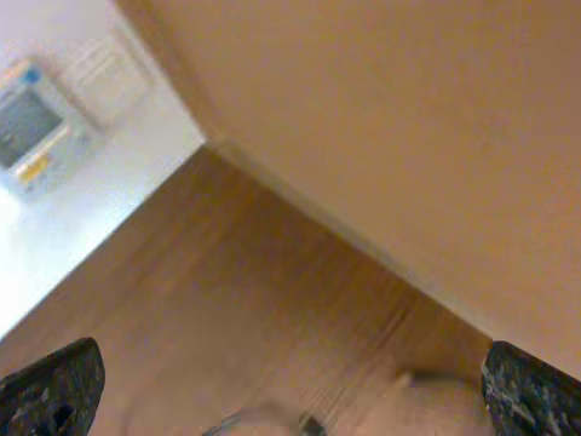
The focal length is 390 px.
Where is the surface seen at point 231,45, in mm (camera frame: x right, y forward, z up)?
(-57, 382, 168)

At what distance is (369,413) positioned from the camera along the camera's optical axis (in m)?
0.431

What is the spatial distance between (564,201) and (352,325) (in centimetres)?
30.0

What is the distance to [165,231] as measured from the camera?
603 millimetres

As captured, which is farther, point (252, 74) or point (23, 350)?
point (23, 350)

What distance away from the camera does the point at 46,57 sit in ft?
1.379

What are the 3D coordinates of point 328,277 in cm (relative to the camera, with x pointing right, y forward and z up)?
(5.0, 51.7, -7.9)

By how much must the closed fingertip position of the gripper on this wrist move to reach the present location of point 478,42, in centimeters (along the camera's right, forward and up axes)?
(9.2, 9.7, 12.1)

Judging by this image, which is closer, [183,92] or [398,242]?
[398,242]

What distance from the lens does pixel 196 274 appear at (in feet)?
1.826

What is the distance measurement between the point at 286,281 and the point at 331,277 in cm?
6.0

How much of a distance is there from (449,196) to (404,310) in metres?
0.209

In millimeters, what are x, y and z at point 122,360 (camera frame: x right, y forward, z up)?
(-220, 517, -187)

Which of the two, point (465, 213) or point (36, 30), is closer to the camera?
point (465, 213)

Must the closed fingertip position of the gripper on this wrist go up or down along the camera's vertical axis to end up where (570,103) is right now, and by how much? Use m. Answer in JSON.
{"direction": "up", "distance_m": 0.088}

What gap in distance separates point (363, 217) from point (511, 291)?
0.177 meters

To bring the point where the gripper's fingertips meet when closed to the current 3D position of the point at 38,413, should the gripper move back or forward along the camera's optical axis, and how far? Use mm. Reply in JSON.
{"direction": "back", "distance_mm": 22}

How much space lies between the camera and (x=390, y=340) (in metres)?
0.464

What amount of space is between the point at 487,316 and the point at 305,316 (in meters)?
0.210

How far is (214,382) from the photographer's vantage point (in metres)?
0.480

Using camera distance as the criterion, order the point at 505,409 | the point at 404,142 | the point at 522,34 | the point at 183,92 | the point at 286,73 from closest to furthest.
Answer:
the point at 505,409
the point at 522,34
the point at 404,142
the point at 286,73
the point at 183,92

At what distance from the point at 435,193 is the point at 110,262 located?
0.483 meters

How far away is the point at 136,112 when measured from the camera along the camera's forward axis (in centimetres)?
54.2

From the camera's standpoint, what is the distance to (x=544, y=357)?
409mm

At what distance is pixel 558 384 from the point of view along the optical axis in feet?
0.229

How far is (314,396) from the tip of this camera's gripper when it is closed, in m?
0.396

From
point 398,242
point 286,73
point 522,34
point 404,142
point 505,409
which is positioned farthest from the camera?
point 398,242
